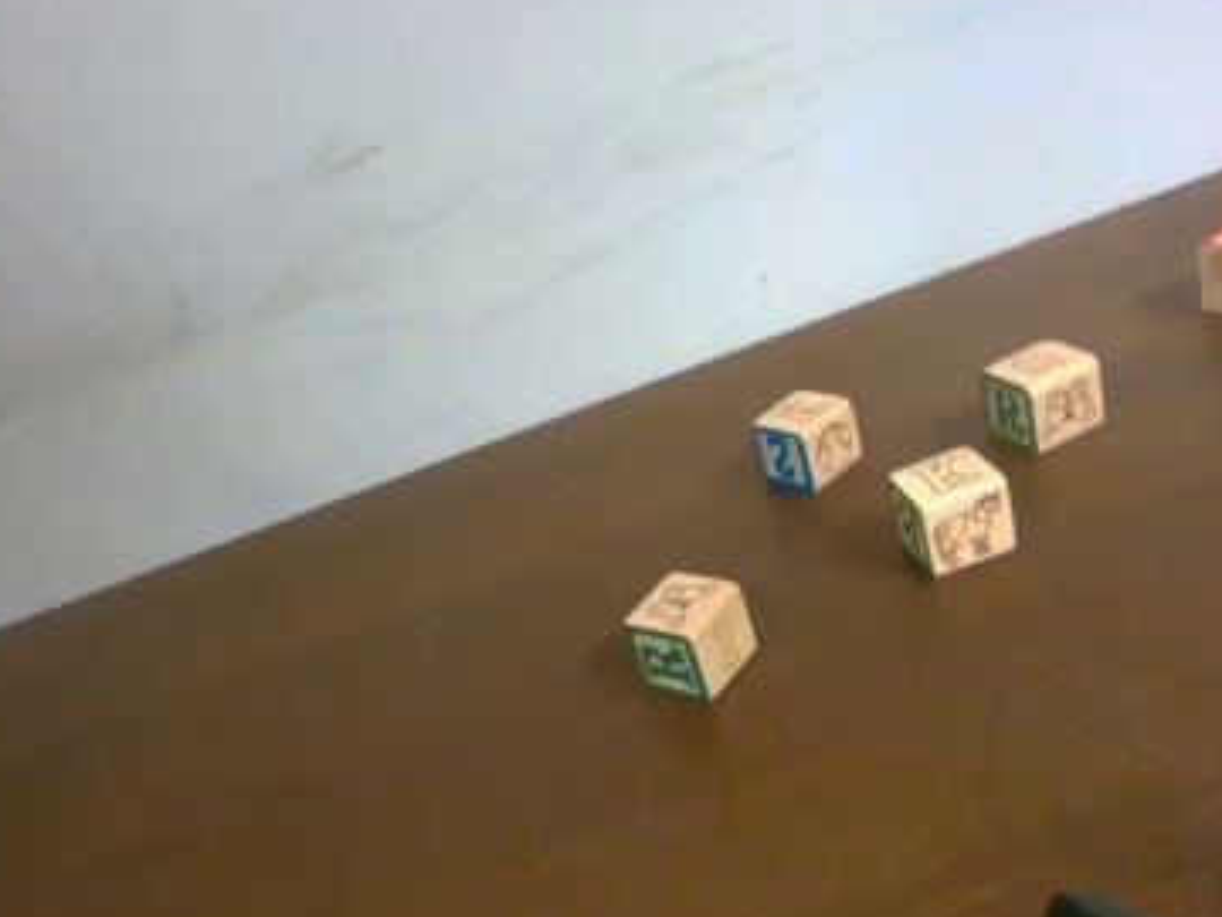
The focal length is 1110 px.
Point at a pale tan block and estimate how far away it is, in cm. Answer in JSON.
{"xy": [687, 630], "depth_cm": 36.6}
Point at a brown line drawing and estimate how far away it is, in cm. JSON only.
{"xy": [965, 531], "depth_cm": 38.1}
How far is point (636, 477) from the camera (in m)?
0.535
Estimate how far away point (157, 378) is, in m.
0.595
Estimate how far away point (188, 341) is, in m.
0.585
